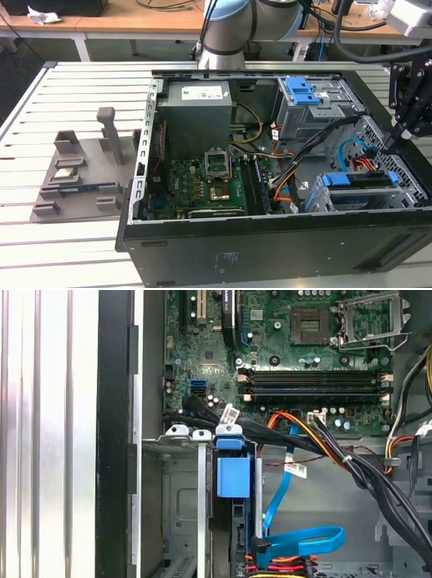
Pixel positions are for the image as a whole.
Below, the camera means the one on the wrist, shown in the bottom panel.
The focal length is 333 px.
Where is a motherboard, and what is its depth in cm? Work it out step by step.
Position in the image: (298, 345)
Edge pixels: (166, 348), (388, 348)
Apparent span = 388 - 166 = 222 px
Actual span: about 23.9 cm
Distance from the camera = focal length * actual span / apparent span = 333 * 23.9 / 222 = 35.9 cm
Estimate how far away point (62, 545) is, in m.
0.385
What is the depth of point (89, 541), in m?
0.384
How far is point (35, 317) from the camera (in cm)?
39.3
